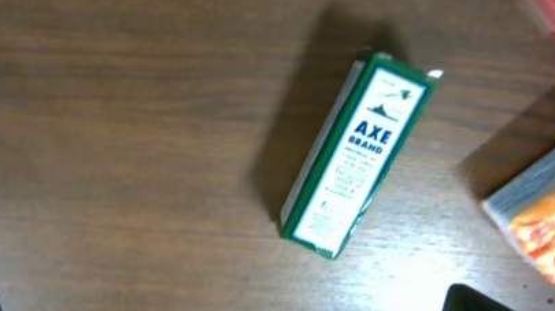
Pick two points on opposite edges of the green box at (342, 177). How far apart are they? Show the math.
True span ~ 9.1 cm
Opposite edges: (307, 247), (401, 61)
Span in pixels = sqrt((401 - 307)**2 + (247 - 61)**2) = 208 px
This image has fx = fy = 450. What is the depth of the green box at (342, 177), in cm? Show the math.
Distance from the camera = focal length * true span / span in pixels = 450 * 9.1 / 208 = 19.7 cm
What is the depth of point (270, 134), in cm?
21.7
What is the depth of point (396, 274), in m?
0.25
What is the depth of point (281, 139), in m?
0.22
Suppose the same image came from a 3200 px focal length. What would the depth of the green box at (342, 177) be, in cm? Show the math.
Distance from the camera = focal length * true span / span in pixels = 3200 * 9.1 / 208 = 140.0 cm
